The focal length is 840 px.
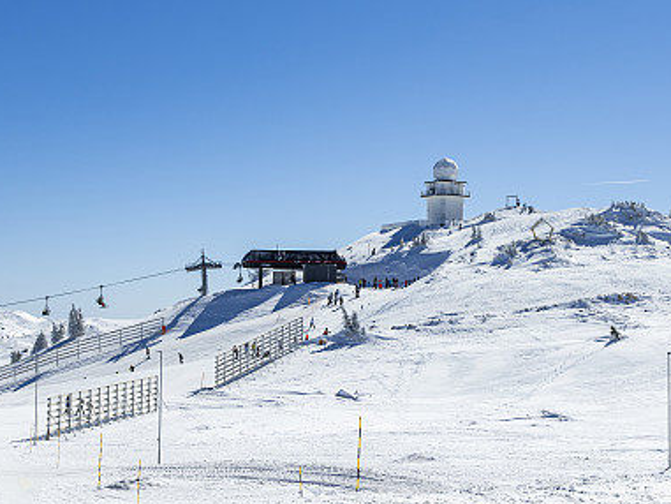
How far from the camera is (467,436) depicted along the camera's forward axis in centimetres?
2769

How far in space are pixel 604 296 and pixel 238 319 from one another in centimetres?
2670

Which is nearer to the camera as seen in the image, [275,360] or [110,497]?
[110,497]

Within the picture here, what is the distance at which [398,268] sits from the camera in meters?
77.8

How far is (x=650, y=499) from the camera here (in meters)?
16.8

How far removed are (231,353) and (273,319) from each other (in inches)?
376

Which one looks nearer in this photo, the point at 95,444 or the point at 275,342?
the point at 95,444

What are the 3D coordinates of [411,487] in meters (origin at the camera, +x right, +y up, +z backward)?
(1.83, -5.66, -19.90)

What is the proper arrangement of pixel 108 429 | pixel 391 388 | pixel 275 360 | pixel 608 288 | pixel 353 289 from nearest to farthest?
pixel 108 429 < pixel 391 388 < pixel 275 360 < pixel 608 288 < pixel 353 289

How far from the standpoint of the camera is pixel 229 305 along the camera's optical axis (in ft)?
228

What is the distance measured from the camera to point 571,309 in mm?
52018

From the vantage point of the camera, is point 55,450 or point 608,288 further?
point 608,288

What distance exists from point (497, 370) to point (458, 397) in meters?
4.27

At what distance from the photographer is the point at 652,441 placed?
25.7 metres

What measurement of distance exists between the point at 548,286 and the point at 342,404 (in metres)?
26.8

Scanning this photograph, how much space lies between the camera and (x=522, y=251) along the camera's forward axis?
234 ft

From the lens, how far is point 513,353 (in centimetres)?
4335

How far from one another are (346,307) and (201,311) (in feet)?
48.6

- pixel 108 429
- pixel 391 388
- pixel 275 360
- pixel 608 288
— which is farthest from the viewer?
pixel 608 288

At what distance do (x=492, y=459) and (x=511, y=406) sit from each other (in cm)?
1097

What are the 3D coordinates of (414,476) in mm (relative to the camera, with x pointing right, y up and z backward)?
(2012, -5687, -20924)

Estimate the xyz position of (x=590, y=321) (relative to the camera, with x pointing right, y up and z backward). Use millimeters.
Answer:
(15379, -4224, -49280)

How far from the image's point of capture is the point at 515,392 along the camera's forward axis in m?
37.2
